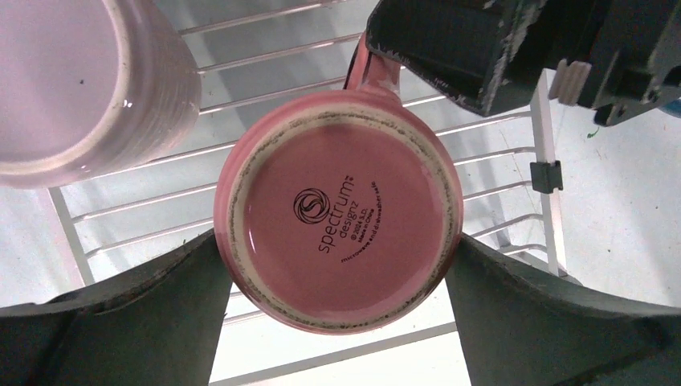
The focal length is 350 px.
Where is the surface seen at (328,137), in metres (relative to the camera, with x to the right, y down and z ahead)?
(-0.004, -0.018, 0.108)

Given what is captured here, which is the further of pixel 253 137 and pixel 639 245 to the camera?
pixel 639 245

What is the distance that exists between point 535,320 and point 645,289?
340mm

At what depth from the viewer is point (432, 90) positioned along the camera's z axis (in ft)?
0.874

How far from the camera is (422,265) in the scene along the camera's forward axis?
0.381ft

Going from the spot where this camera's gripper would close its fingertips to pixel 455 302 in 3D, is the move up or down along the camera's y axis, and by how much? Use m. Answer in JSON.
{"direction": "down", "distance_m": 0.023}

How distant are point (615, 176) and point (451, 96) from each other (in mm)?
283

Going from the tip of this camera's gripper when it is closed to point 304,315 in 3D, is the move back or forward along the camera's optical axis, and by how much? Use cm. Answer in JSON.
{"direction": "back", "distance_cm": 3.4}

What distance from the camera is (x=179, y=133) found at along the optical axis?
0.636 ft

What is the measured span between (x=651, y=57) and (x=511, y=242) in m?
0.256

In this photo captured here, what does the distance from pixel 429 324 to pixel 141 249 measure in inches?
9.78

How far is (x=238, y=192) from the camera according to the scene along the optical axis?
0.352ft

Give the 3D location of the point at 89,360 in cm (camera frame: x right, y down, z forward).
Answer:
(-4.6, 3.1, 6.3)

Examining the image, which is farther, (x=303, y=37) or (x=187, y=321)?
(x=303, y=37)

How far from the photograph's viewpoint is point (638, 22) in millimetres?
64

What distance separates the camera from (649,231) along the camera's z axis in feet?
0.997

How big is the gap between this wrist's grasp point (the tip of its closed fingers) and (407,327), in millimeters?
192

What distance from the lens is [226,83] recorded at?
25.5 centimetres

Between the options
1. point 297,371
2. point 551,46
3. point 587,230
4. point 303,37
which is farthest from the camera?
point 587,230

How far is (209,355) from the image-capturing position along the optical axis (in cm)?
11.8

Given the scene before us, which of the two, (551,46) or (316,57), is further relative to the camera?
(316,57)

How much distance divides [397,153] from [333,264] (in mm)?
42

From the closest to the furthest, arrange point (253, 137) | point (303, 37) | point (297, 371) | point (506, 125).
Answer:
point (253, 137), point (297, 371), point (303, 37), point (506, 125)

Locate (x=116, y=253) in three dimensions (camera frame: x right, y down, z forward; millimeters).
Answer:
(-179, 47, 270)

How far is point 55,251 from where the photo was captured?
10.46 inches

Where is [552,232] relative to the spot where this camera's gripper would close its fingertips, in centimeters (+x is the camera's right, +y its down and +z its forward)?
(13.8, 0.7, 7.2)

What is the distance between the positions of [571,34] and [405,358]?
29.2cm
